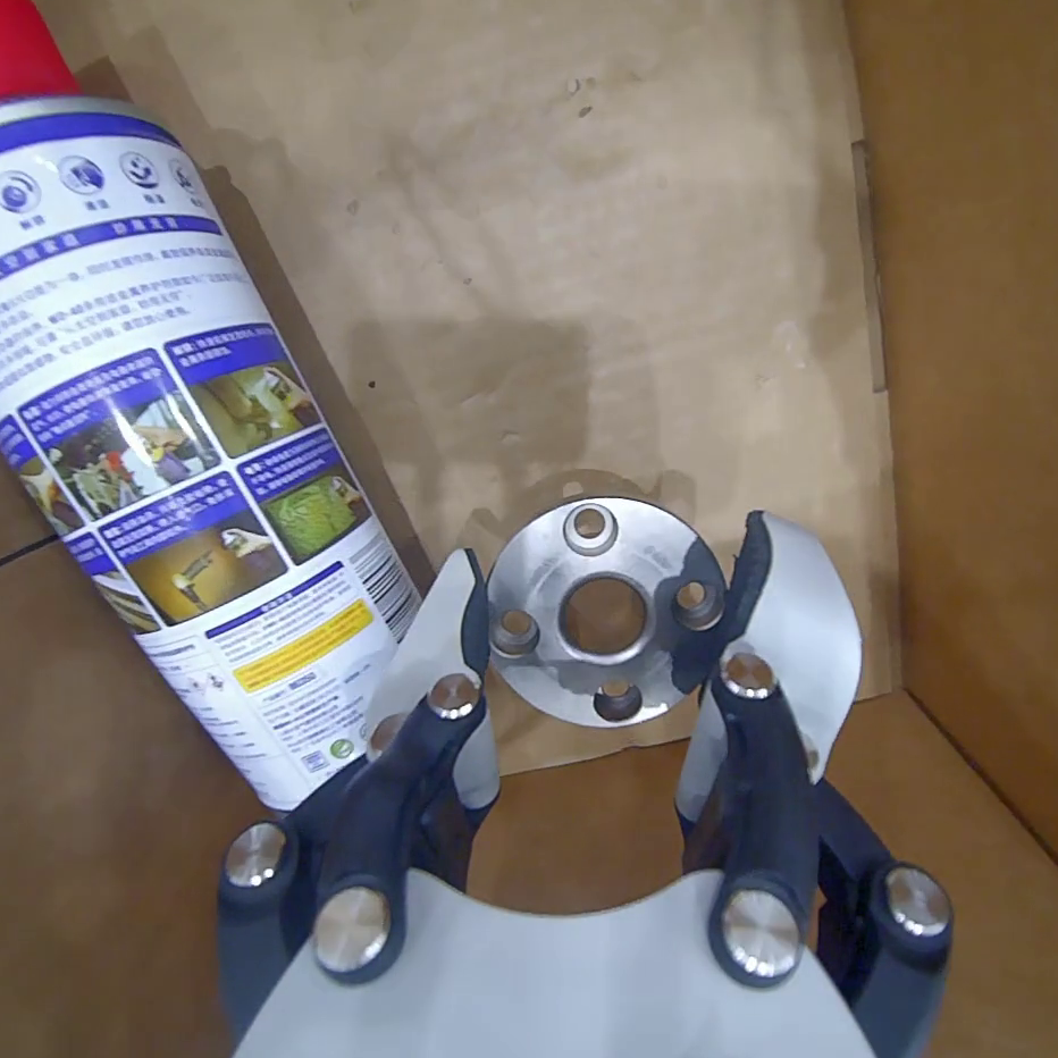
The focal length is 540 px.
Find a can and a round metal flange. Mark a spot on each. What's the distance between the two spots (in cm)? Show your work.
Can: pixel (57, 242), depth ≈ 8.7 cm
Round metal flange: pixel (606, 676), depth ≈ 12.9 cm
Offset across the image ≈ 12.8 cm
Depth offset = 12.9 − 8.7 = 4.2 cm
Total distance = √(offset across the image² + depth offset²) = √(12.8² + 4.2²) = 13.5 cm
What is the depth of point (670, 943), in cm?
6.0
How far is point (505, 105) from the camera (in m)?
0.129
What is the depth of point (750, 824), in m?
0.066
